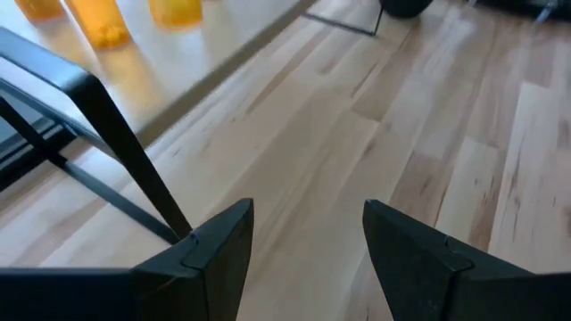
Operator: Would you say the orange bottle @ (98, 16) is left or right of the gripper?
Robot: Left.
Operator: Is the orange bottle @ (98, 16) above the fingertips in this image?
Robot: Yes.
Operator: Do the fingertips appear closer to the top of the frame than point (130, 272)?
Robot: Yes.
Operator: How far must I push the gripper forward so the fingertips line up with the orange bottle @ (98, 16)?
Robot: 8.0 cm.
